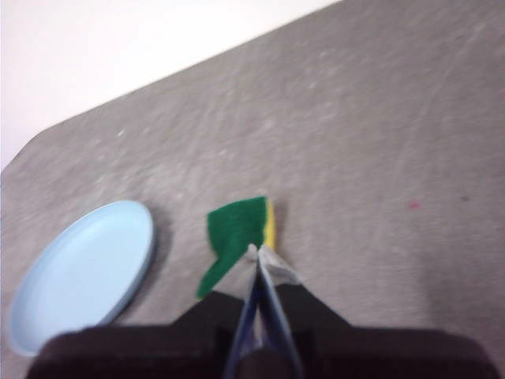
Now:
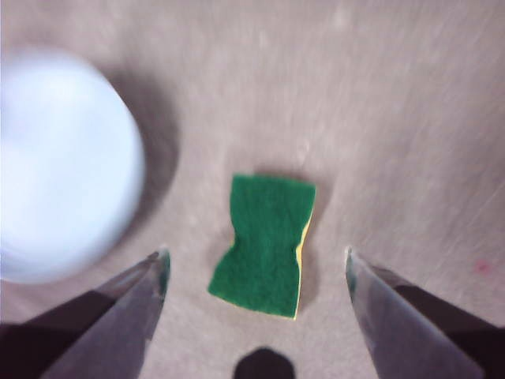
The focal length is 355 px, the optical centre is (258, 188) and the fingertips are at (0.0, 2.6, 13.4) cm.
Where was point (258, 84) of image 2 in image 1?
[223, 174]
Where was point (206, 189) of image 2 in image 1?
[195, 248]
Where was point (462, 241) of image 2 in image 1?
[391, 196]
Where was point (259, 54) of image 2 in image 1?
[222, 159]
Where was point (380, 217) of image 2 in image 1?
[327, 208]
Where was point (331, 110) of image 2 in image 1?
[274, 167]
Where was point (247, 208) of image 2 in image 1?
[218, 228]
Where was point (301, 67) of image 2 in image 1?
[249, 155]
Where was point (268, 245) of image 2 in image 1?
[237, 242]
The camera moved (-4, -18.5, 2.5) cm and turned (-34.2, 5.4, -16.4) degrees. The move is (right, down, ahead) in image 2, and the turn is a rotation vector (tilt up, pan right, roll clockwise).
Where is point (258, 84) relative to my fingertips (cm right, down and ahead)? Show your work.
In image 1: (223, 174)
Lens distortion: small
With the camera's turn undone = (223, 174) rotated by (34.2, -5.4, 16.4) degrees = (218, -92)
Shift in y = -92 − 84 = -176 px
Pixels from centre = -92 − 188 = -280 px
Depth = (focal length × move down − pixels from centre × move ahead) / shift = (355 × (-18.5) − (-280) × 2.5) / (-176) = (-6567.5 − (-700)) / (-176) = -5867.5 / (-176) = 33.3 cm
Right of the camera = (x − centre x) × depth / focal length = (258 − 258) × 33.3 / 355 = 0.0 cm
Down from the camera = (y − centre y) × depth / focal length = (84 − 188) × 33.3 / 355 = -9.8 cm
Offset = (right, down, depth) − fingertips = (0.0, -9.8, 33.3) − (0.0, 2.6, 13.4) = (0.0, -12.4, 19.9) cm
Is that point where the fingertips would close? no
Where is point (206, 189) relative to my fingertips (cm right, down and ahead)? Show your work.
In image 1: (195, 248)
Lens distortion: small
With the camera's turn undone = (195, 248) rotated by (34.2, -5.4, 16.4) degrees = (168, -3)
Shift in y = -3 − 189 = -192 px
Pixels from centre = -3 − 188 = -191 px
Depth = (focal length × move down − pixels from centre × move ahead) / shift = (355 × (-18.5) − (-191) × 2.5) / (-192) = (-6567.5 − (-477.5)) / (-192) = -6090 / (-192) = 31.7 cm
Right of the camera = (x − centre x) × depth / focal length = (206 − 258) × 31.7 / 355 = -4.6 cm
Down from the camera = (y − centre y) × depth / focal length = (189 − 188) × 31.7 / 355 = 0.1 cm
Offset = (right, down, depth) − fingertips = (-4.6, 0.1, 31.7) − (0.0, 2.6, 13.4) = (-4.6, -2.5, 18.3) cm
Is that point where the fingertips would close? no
